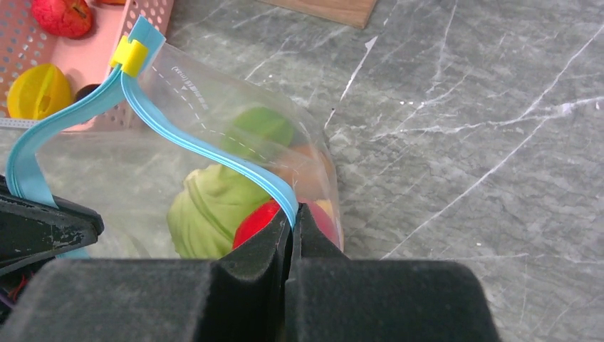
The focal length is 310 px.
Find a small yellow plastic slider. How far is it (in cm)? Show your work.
Position in the image: (129, 56)
Endpoints: (122, 71), (138, 40)
Apparent size = sqrt((138 - 122)^2 + (71 - 40)^2) = 35 px
Physical size: about 1.4 cm
Distance = focal length * physical size / apparent size = 310 * 1.4 / 35 = 12.4 cm
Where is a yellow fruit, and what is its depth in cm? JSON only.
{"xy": [38, 88], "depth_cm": 42.8}
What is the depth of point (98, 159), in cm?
42.8
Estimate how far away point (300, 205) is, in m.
0.14
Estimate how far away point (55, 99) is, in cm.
42.8
